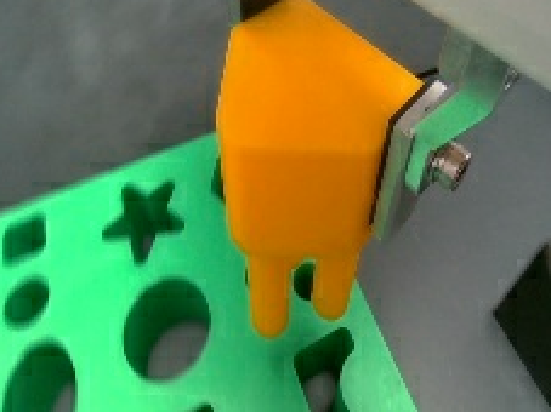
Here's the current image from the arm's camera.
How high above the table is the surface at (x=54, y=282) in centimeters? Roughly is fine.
5 centimetres

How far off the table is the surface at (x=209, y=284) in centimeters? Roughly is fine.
5 centimetres

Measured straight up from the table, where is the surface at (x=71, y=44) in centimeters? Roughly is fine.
8 centimetres

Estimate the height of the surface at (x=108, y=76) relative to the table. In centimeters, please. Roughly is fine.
6 centimetres

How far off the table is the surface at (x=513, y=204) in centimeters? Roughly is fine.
0 centimetres

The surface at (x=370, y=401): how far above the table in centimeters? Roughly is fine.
5 centimetres

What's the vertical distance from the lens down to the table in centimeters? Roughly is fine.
27 centimetres

